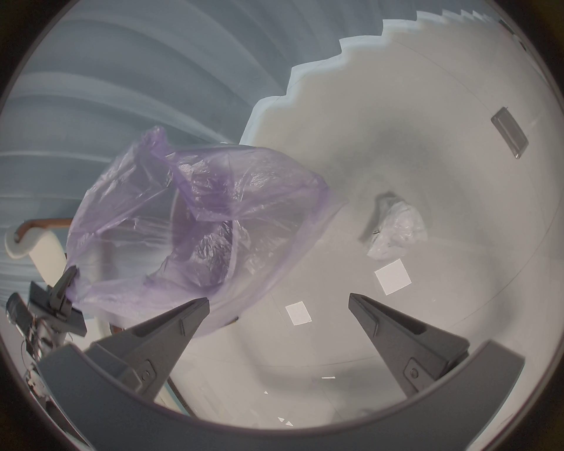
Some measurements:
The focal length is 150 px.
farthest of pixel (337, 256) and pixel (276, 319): Pixel (276, 319)
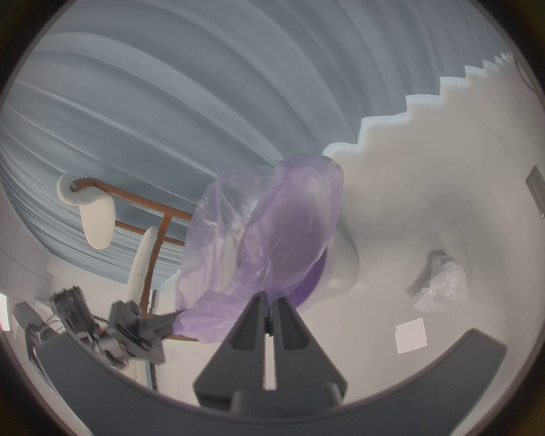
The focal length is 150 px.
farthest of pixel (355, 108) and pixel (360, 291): Pixel (355, 108)
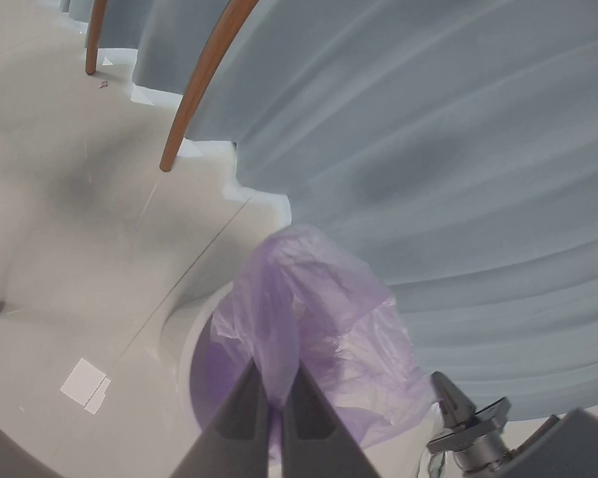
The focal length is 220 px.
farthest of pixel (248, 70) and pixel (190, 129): Pixel (190, 129)
